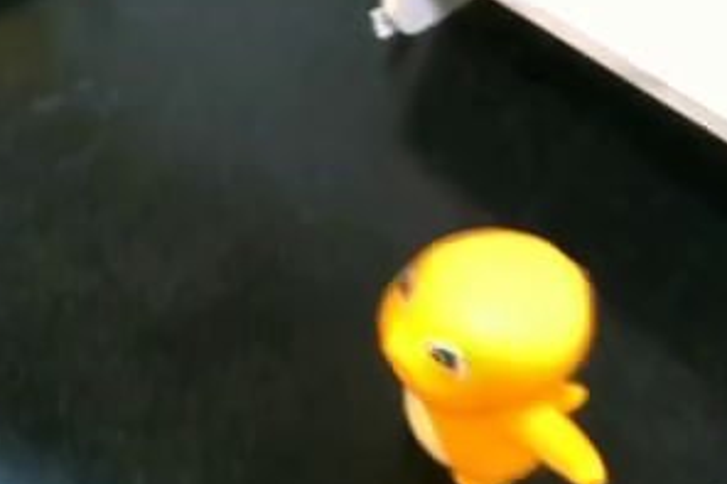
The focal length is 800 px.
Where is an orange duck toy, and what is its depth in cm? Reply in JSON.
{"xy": [485, 313], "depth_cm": 25.6}
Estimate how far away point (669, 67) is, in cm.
35.6
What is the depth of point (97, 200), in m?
0.477
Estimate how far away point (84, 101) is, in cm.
52.8
